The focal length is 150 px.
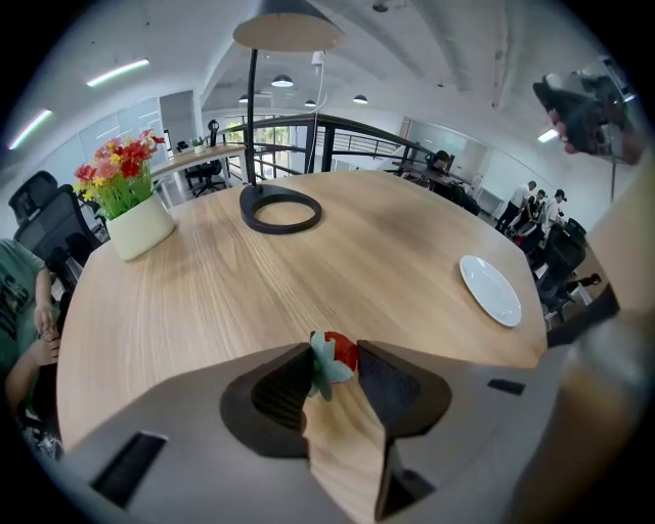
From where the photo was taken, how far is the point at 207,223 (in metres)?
0.234

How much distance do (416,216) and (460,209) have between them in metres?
0.380

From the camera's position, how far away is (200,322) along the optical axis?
0.395 feet

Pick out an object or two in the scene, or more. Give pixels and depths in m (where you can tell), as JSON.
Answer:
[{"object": "plate", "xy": [491, 290]}, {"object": "small red strawberry", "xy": [339, 355], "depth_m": 0.093}]

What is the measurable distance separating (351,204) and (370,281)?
22.7 cm

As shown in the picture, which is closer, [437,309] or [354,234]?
[437,309]

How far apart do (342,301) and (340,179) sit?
1.528 ft

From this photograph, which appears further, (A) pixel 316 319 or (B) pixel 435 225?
(B) pixel 435 225

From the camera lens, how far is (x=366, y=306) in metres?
0.160

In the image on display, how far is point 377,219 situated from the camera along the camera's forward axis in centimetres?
30.4

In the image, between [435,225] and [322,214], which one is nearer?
[322,214]

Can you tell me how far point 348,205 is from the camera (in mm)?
337

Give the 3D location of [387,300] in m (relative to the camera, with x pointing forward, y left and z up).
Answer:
(0.168, -0.066, -0.041)

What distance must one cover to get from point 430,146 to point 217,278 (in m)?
6.841

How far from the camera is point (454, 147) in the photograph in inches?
142.51

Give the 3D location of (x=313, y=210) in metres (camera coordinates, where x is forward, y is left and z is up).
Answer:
(0.294, 0.032, 0.107)

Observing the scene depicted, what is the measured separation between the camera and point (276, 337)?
12.6 cm

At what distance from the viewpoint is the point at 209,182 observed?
2009 mm
